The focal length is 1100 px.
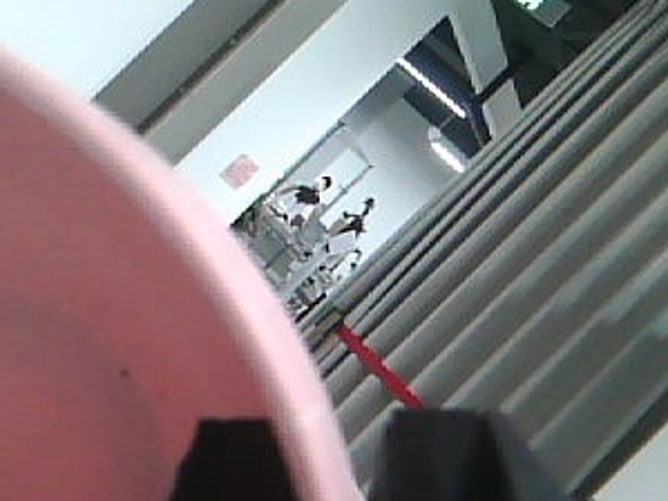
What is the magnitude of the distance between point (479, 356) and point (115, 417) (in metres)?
2.896

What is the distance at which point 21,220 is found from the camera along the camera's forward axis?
0.464ft

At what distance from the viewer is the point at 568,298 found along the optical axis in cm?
298.1

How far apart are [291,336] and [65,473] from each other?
5.8 cm

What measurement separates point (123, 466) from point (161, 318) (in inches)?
0.90

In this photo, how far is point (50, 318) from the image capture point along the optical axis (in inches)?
5.87

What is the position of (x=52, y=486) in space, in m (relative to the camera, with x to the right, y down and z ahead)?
(-0.038, 0.032, 0.150)

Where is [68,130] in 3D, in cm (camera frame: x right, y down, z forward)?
(-2.6, -1.1, 10.5)

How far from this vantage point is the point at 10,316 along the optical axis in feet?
0.492

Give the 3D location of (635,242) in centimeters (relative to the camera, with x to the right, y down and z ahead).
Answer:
(81.5, -2.2, 298.7)

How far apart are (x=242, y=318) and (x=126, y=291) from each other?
44 millimetres

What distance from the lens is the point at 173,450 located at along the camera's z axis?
0.479 feet

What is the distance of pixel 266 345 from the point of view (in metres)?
0.102

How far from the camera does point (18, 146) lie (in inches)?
5.25

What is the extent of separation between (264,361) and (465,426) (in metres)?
0.022

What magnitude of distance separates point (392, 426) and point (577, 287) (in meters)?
2.946

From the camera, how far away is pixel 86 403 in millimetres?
150

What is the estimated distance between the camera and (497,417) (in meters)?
0.109
